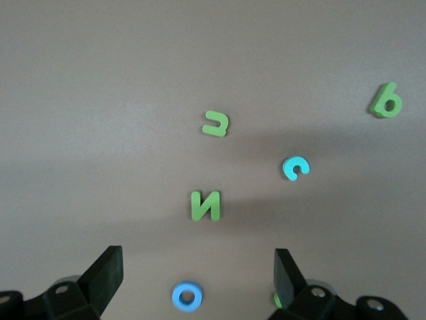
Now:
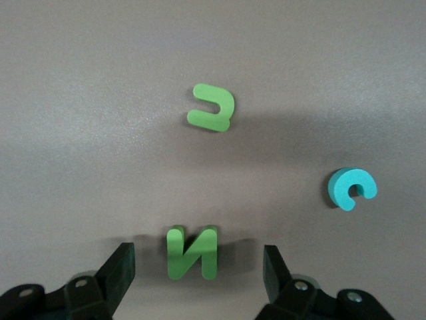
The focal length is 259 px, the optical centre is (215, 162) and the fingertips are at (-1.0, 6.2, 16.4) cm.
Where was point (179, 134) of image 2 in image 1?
[198, 138]
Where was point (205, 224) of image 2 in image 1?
[213, 189]
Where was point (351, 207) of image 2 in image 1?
[294, 178]
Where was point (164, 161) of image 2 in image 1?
[189, 153]
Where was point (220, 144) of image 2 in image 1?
[221, 143]
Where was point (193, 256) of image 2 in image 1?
[206, 207]
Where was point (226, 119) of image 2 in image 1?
[224, 130]
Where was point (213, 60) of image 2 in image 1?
[216, 97]
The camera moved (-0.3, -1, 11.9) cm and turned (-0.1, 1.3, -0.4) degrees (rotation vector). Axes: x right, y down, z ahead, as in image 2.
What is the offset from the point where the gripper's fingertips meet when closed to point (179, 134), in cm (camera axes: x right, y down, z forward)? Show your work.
Same point in image 1: (198, 138)
Lens distortion: small, but there's too little parallax to triangulate reliably
Estimated depth ~ 15.2 cm
Right of the camera = (x - centre x) * depth / focal length = (179 - 215) * 15.2 / 259 = -2.1 cm
Down from the camera = (y - centre y) * depth / focal length = (134 - 162) * 15.2 / 259 = -1.6 cm
From the fingertips = (right, down, depth) - fingertips = (-2.1, -1.6, 15.2) - (-1.0, 6.2, 16.4) = (-1.1, -7.8, -1.2) cm
Between the fingers? no
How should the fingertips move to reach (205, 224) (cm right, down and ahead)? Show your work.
Same point in image 1: (213, 189)
Lens distortion: small
Without the rotation = (213, 189) rotated by (0.1, -1.3, 0.4) degrees = (207, 189)
Shift in y = 189 - 224 = -35 px
Pixels from centre = 189 - 162 = 27 px
Depth = (focal length * move down - pixels from centre * move ahead) / shift = (259 * (-1) - 27 * 11.9) / (-35) = (-259 - 321.3) / (-35) = -580.3 / (-35) = 16.6 cm
Right of the camera = (x - centre x) * depth / focal length = (205 - 215) * 16.6 / 259 = -0.6 cm
Down from the camera = (y - centre y) * depth / focal length = (224 - 162) * 16.6 / 259 = 4.0 cm
From the fingertips = (right, down, depth) - fingertips = (-0.6, 4.0, 16.6) - (-1.0, 6.2, 16.4) = (0.4, -2.2, 0.2) cm
Between the fingers? no
